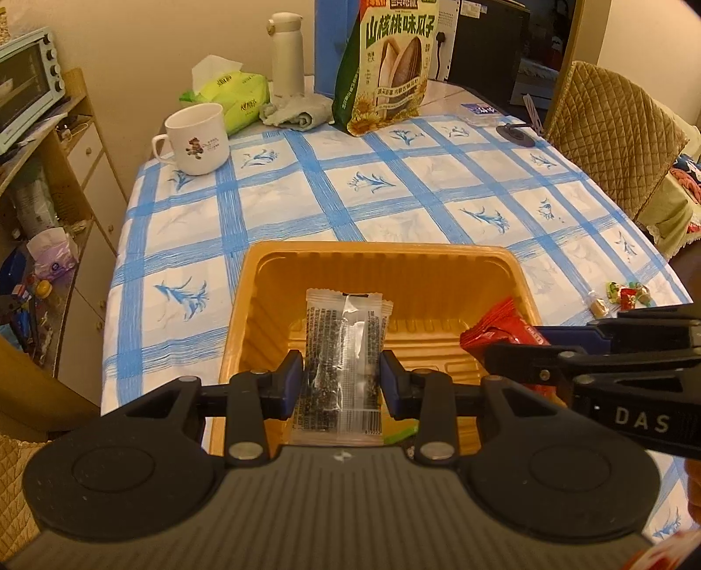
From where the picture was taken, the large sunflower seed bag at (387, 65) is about 42.0 centimeters away.
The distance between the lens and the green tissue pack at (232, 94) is 45.4 centimeters.
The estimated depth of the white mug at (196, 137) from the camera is 36.4 centimeters.
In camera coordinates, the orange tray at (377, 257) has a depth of 23.8 centimeters.
